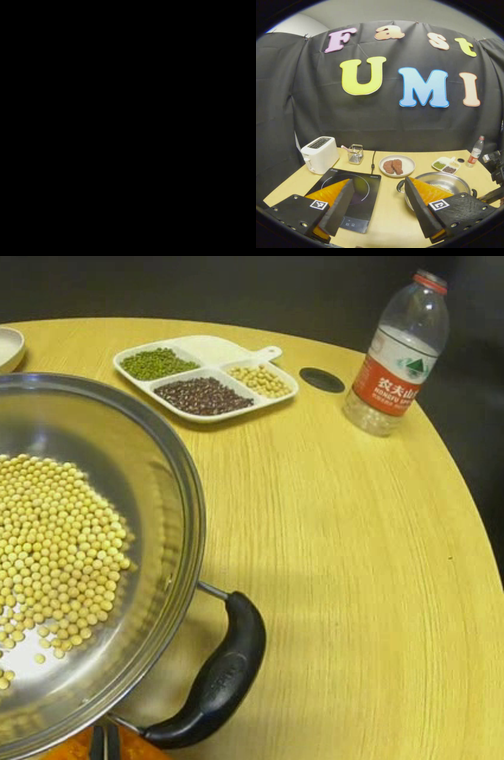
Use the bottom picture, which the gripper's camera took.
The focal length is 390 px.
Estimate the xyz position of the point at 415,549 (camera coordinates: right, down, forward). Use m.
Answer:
(0.135, 0.030, 0.288)

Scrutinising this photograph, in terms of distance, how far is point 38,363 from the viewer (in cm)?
37.2

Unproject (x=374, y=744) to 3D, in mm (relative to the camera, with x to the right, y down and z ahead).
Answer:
(88, 145, 180)

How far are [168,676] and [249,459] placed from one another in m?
0.198

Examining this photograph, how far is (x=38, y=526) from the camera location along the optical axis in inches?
7.88

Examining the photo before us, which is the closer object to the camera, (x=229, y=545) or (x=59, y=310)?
(x=229, y=545)

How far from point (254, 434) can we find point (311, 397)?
0.391ft

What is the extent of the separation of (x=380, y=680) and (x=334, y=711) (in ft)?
0.130

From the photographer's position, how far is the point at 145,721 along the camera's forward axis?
15.9 cm

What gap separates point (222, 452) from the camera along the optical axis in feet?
1.010

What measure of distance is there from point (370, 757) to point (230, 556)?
167mm

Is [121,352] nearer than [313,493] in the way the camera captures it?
No

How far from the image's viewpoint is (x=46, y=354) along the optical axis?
389 mm

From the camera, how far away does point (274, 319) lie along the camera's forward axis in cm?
52.8

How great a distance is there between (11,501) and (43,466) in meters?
0.035

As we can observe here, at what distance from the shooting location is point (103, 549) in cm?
19.8

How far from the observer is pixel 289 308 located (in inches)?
20.31

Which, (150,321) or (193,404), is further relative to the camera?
(150,321)

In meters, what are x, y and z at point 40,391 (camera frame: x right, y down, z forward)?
(-0.131, -0.095, 0.218)

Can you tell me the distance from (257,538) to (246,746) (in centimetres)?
14.5

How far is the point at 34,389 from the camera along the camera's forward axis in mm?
216

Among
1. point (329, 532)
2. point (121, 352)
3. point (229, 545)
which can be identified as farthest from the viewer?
point (121, 352)

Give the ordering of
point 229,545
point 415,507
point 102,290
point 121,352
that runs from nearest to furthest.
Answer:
point 229,545
point 415,507
point 121,352
point 102,290
